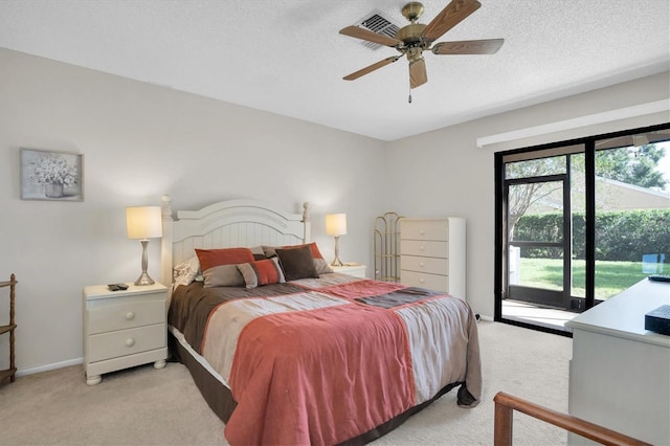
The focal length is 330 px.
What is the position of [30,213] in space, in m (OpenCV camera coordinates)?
(-2.44, -0.08, 2.65)

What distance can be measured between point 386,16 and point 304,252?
7.15ft

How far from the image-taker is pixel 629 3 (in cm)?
200

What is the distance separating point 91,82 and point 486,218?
14.4 ft

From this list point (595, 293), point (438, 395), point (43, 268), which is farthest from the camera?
point (595, 293)

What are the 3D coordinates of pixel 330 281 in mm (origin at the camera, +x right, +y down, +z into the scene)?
(-45, 557, 3160)

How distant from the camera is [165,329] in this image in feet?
9.14

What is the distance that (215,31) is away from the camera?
2.31 m

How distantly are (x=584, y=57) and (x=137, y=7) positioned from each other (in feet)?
10.7

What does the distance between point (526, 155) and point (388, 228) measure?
2.15 m

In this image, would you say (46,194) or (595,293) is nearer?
(46,194)

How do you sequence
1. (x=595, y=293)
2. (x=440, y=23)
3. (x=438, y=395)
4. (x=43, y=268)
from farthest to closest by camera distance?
(x=595, y=293) > (x=43, y=268) > (x=438, y=395) > (x=440, y=23)

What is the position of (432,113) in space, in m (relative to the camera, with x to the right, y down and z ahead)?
(1.18, -1.32, 3.99)

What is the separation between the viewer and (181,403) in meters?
2.18

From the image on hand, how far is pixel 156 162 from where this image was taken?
10.6 ft

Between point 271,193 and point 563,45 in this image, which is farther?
point 271,193

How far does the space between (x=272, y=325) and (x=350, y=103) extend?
272 cm

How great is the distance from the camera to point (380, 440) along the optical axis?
1825 millimetres

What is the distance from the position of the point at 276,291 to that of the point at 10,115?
8.20 ft

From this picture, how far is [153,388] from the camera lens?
2.38 meters

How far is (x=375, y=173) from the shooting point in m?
5.23

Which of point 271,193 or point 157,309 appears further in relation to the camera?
point 271,193

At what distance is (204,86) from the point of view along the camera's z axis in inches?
128
